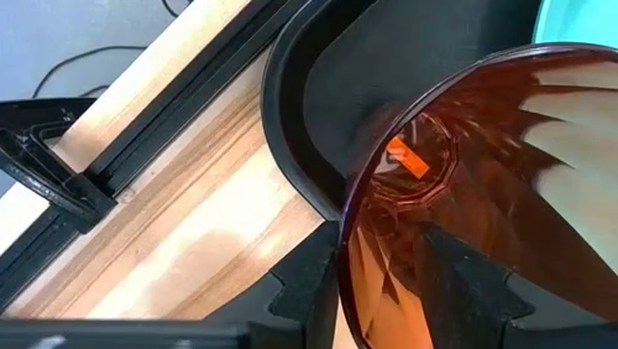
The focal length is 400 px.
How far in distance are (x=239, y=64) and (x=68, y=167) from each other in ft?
0.351

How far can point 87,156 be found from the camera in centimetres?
23.0

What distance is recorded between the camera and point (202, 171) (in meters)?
0.243

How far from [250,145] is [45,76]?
110.9 centimetres

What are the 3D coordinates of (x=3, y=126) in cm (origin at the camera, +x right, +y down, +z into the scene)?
(-15.5, -2.4, 21.6)

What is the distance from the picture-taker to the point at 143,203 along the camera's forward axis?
25.0cm

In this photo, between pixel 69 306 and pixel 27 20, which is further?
pixel 27 20

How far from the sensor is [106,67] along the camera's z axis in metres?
1.070

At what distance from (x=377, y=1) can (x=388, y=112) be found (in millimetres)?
62

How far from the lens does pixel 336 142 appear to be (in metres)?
0.238

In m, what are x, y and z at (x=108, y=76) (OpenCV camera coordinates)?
(-0.513, -0.253, 1.072)

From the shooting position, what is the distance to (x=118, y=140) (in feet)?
0.747

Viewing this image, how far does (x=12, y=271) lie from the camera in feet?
0.816

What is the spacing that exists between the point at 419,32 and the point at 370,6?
0.104 ft

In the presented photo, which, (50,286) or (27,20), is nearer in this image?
(50,286)

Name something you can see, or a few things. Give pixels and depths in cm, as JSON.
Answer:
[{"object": "black clamp", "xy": [32, 156], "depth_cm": 21.6}]

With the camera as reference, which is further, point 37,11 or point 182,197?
point 37,11

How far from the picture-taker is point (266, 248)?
0.826ft
